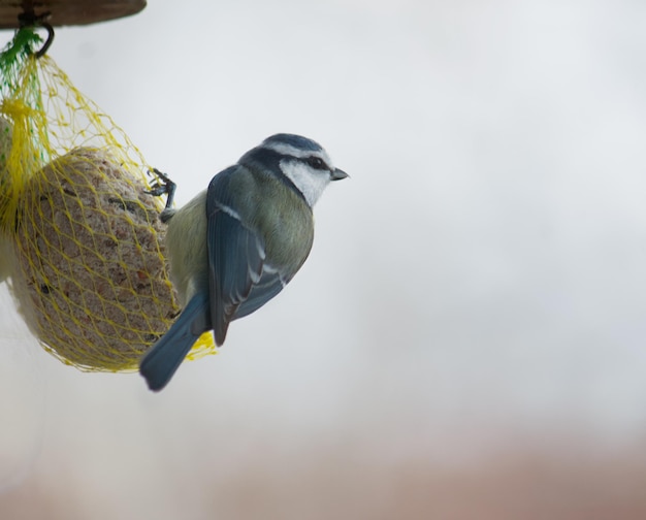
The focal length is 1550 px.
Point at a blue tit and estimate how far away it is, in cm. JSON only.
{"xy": [238, 241], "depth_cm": 54.3}
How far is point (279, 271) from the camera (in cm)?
55.6
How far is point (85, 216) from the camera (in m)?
0.55
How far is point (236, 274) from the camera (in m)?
0.53
